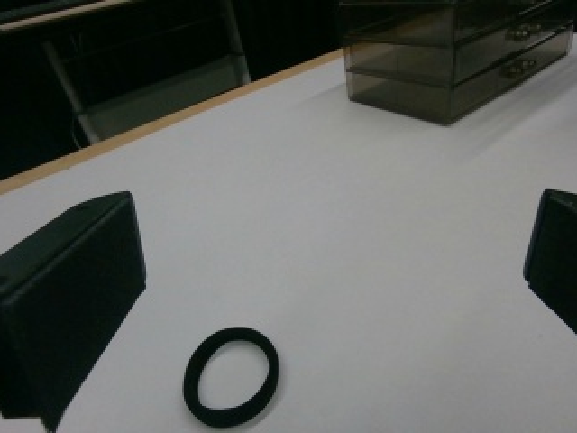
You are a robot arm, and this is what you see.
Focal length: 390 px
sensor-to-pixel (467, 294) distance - 20 centimetres.
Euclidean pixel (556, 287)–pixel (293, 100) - 44 centimetres.
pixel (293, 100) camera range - 49 centimetres.
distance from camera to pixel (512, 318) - 18 centimetres.
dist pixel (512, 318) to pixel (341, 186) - 16 centimetres.
